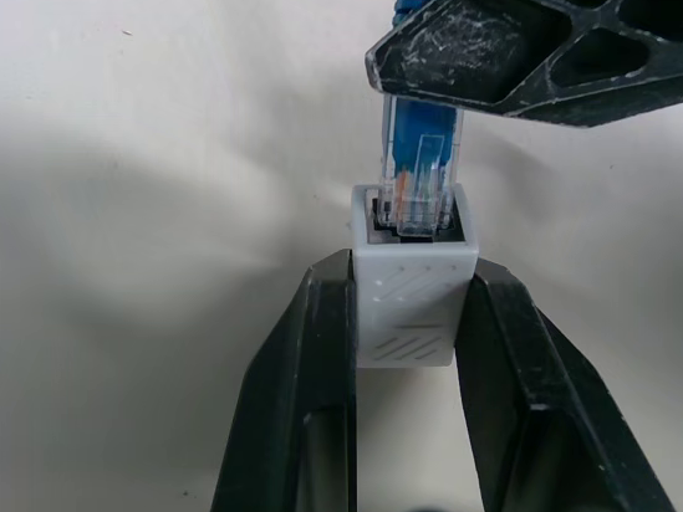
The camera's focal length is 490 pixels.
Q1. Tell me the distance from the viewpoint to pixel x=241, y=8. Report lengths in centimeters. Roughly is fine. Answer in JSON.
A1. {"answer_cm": 12}

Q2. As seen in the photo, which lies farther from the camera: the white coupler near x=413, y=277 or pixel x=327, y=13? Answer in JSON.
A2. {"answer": "pixel x=327, y=13"}

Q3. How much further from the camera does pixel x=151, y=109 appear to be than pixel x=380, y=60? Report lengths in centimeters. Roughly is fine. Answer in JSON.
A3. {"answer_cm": 5}

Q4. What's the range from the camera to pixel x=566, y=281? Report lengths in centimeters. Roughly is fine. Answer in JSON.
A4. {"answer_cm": 12}

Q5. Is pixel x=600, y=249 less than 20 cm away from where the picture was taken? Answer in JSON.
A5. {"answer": true}

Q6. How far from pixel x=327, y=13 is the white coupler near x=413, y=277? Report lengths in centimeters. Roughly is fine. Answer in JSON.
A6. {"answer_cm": 8}

